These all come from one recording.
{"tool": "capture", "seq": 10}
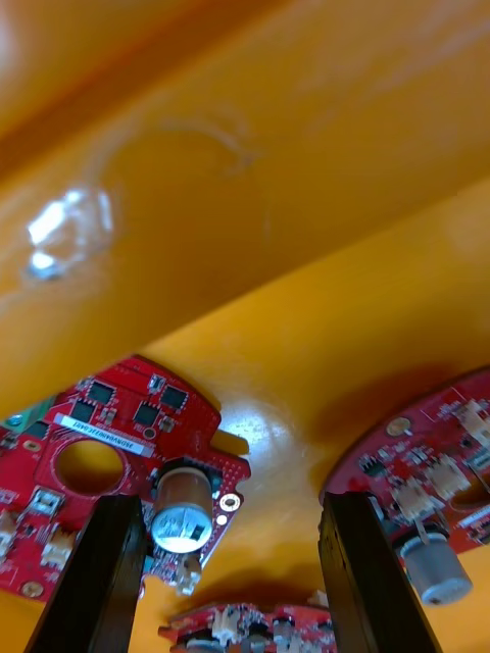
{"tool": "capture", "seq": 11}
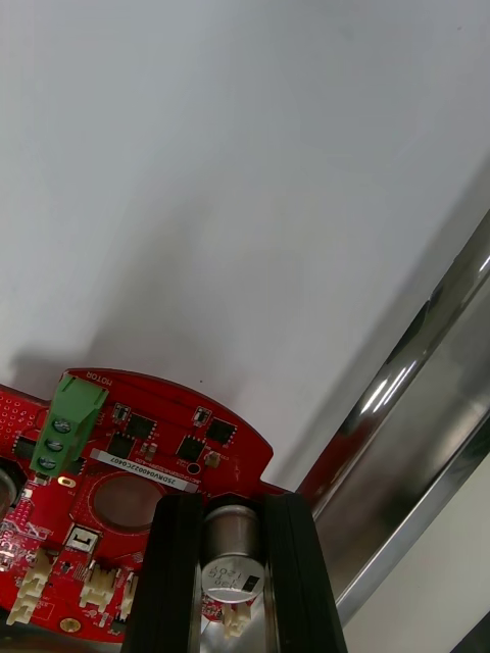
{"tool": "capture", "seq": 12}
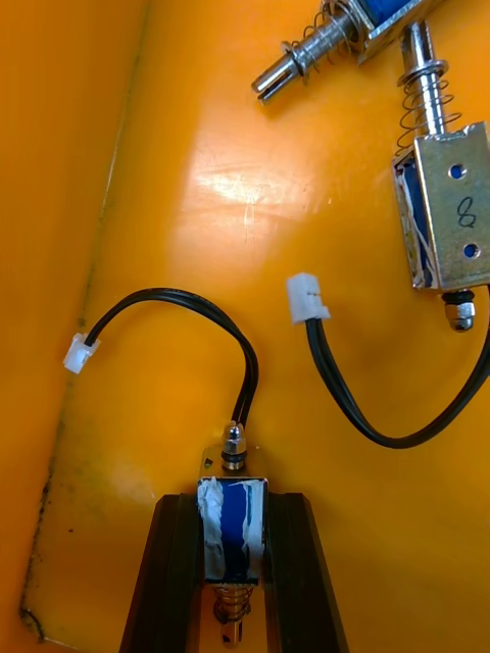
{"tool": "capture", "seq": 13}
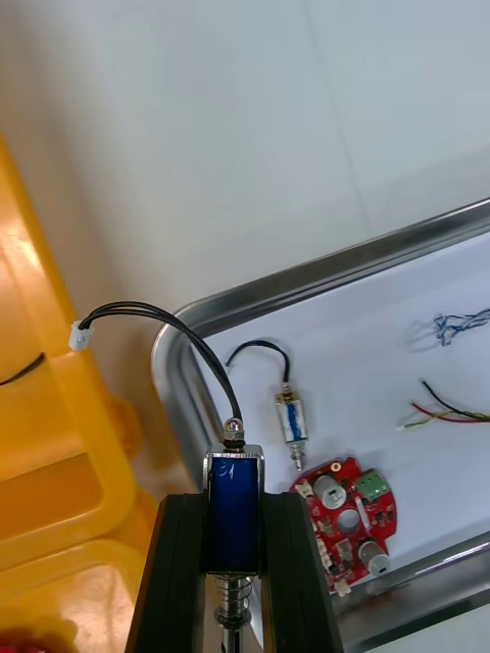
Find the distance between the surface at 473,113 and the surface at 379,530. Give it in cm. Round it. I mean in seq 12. 10 cm
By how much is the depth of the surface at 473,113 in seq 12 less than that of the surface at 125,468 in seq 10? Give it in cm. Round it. 3 cm
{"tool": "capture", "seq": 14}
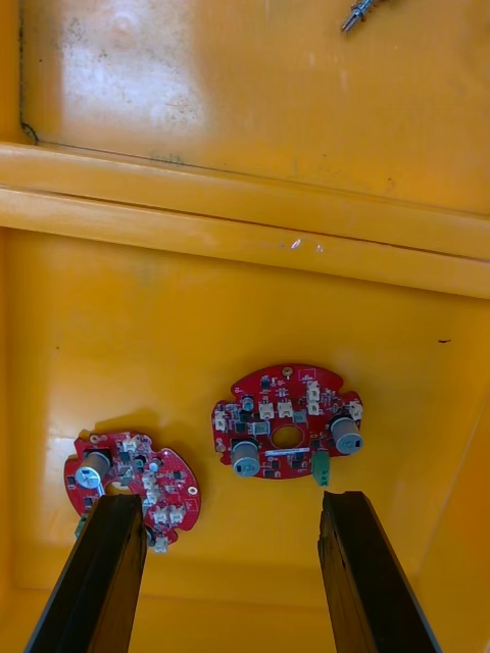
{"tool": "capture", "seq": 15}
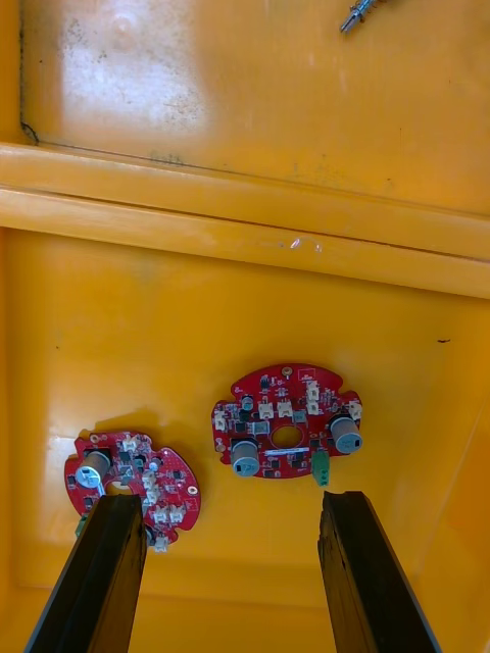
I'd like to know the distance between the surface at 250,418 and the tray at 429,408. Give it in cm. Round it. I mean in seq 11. 5 cm
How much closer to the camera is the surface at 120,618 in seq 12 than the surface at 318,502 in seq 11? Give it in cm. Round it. 2 cm
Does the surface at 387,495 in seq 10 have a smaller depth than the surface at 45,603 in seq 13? Yep
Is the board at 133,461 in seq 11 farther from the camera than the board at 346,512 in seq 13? Nope
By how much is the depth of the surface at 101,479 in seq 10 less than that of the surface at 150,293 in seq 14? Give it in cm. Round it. 11 cm
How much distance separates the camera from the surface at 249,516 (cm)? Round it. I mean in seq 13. 10 cm
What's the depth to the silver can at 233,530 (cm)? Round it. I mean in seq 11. 10 cm
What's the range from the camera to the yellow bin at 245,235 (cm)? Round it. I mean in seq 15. 16 cm
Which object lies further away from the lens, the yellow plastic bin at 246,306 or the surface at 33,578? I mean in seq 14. The surface at 33,578
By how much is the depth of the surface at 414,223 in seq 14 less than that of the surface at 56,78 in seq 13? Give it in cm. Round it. 7 cm
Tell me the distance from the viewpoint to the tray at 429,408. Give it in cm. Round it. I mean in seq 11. 12 cm
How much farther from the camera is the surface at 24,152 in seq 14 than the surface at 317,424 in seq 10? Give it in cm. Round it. 3 cm
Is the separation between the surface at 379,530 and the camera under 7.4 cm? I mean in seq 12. Nope
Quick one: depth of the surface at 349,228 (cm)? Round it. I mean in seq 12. 9 cm
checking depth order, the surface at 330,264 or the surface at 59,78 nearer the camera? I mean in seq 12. The surface at 59,78
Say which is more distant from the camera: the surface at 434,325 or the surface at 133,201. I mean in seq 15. The surface at 434,325
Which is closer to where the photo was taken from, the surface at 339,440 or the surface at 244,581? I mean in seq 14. The surface at 339,440
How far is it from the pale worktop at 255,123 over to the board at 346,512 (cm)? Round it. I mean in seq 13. 26 cm
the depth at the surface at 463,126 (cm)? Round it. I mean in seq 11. 11 cm
